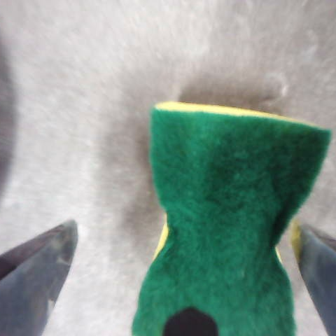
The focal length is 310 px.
| the sponge near (232, 211) L-R distance from jaws | Right 0.7 inches |
| Wrist camera up/down from the gripper's centerline toward the sponge near (232, 211) | Up |
